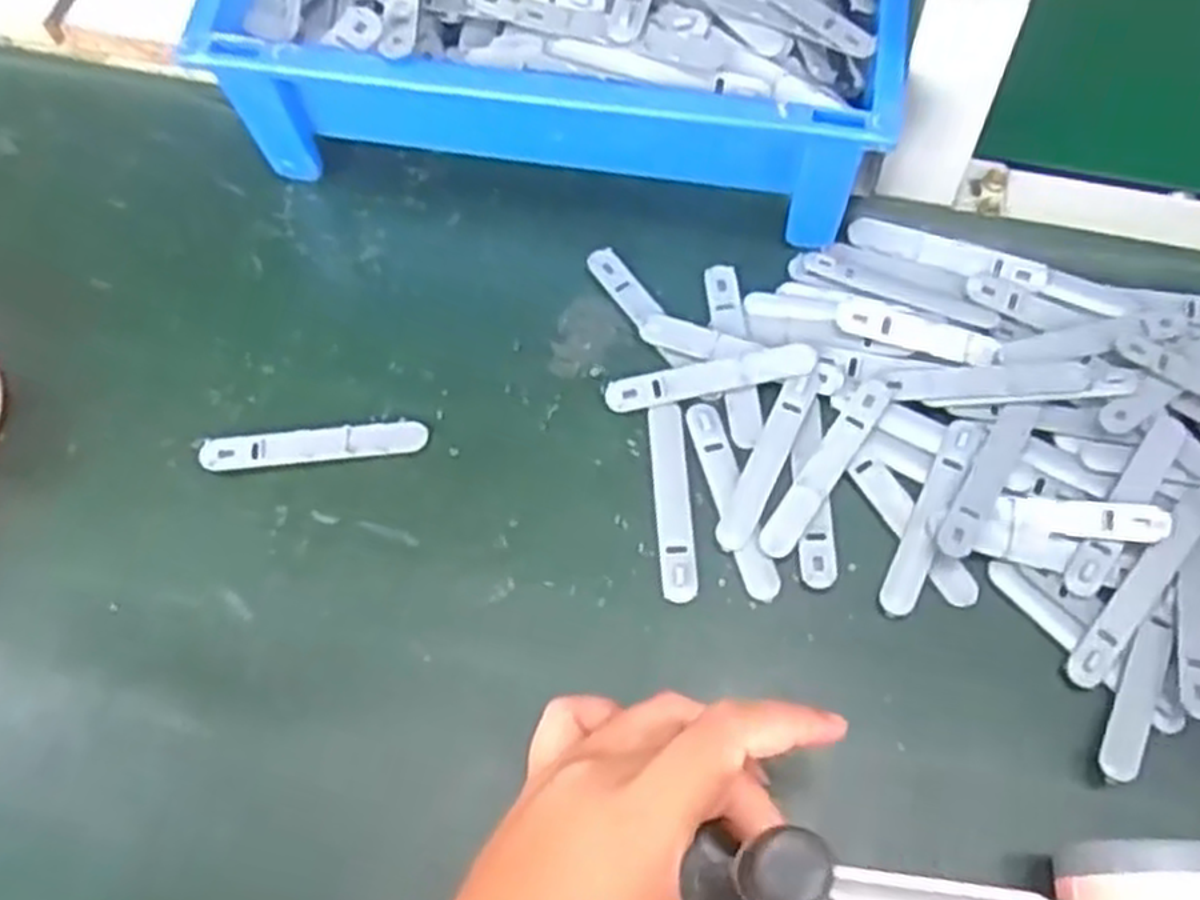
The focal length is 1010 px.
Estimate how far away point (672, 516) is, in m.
0.433
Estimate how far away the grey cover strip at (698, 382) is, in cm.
45.6
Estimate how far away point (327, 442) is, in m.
0.440
